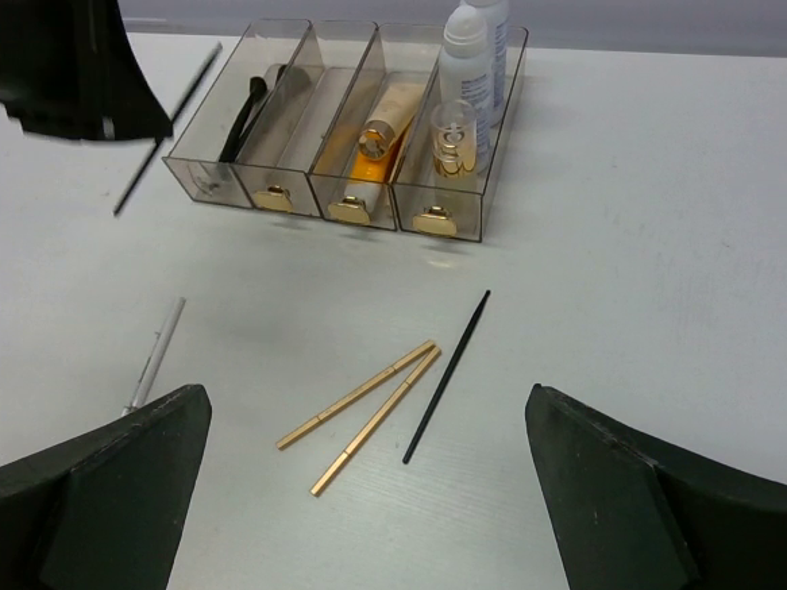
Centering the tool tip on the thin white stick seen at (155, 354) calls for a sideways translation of 193 millimeters to the left.
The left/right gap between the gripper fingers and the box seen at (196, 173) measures 169 millimeters to the left.
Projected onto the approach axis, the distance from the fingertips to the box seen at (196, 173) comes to 374 millimeters.
